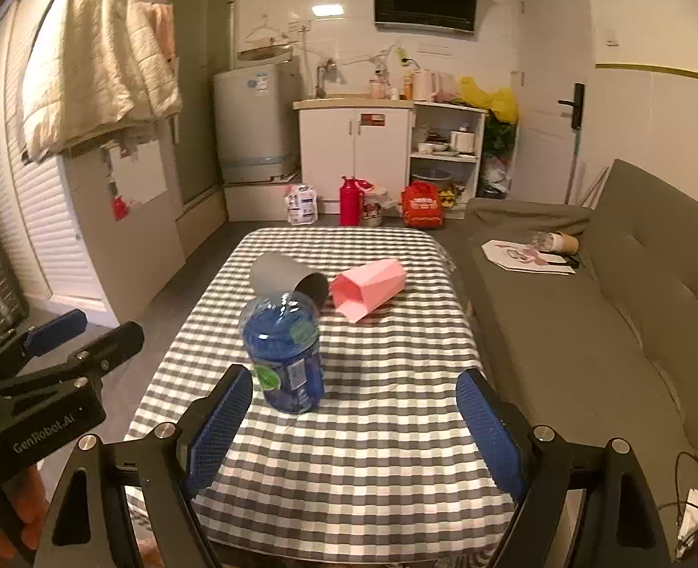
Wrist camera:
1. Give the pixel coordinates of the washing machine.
(253, 125)
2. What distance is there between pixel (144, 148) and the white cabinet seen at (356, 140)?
roughly 126.6 cm
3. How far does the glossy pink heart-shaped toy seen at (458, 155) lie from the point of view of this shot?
I don't see any glossy pink heart-shaped toy in this image.
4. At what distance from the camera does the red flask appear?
roughly 164.7 cm
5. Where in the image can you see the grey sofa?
(600, 331)
